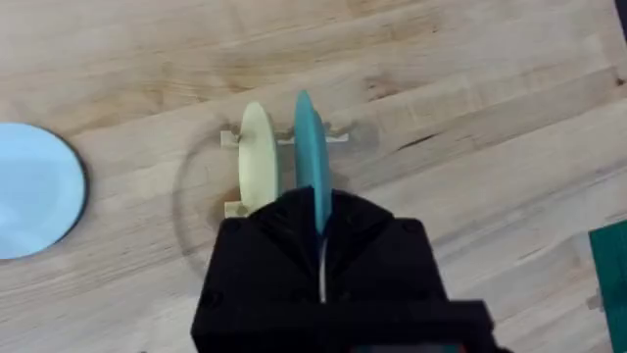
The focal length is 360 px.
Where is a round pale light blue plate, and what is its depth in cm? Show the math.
Location: (42, 176)
Edges: (43, 129), (43, 249)
Apparent size = 249 − 129 = 120 px
Real size ≈ 10.2 cm
Distance = focal length × real size / apparent size = 360 × 10.2 / 120 = 30.6 cm
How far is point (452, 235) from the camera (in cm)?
40.6
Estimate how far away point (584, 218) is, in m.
0.451
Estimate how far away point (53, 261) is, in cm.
31.3
